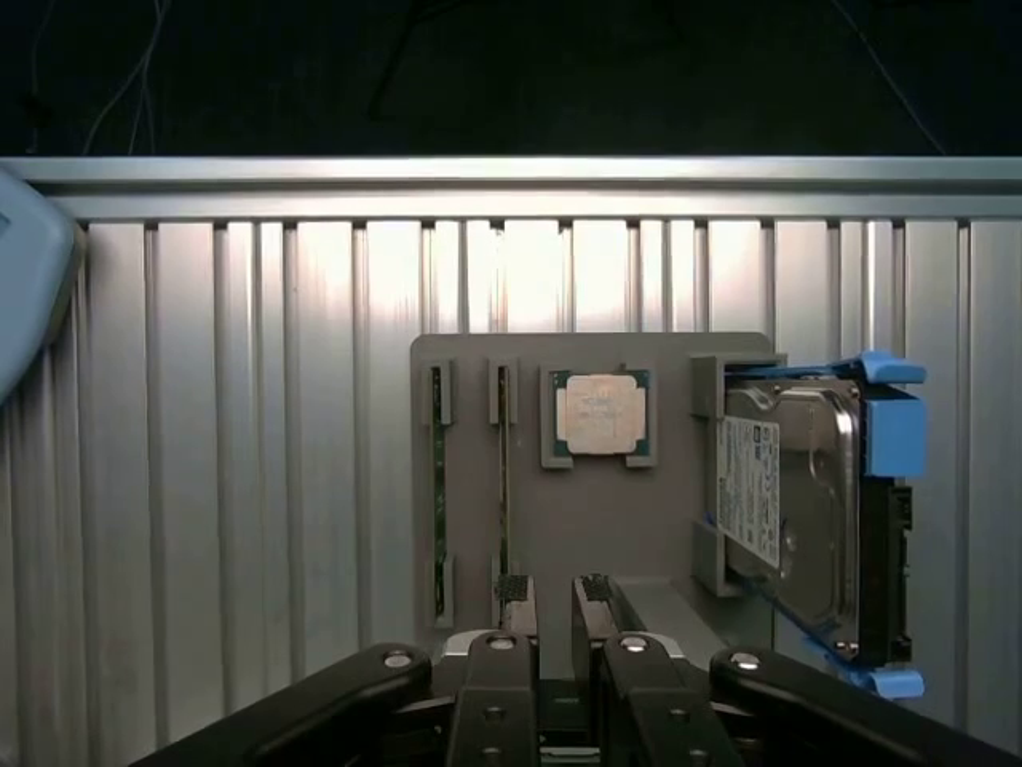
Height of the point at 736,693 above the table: 272 millimetres
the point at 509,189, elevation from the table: 0 millimetres
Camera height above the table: 366 millimetres
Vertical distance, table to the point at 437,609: 27 millimetres
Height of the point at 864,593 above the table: 154 millimetres
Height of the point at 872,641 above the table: 154 millimetres
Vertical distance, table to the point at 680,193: 0 millimetres
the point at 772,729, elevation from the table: 275 millimetres
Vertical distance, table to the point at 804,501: 126 millimetres
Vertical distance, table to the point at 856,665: 151 millimetres
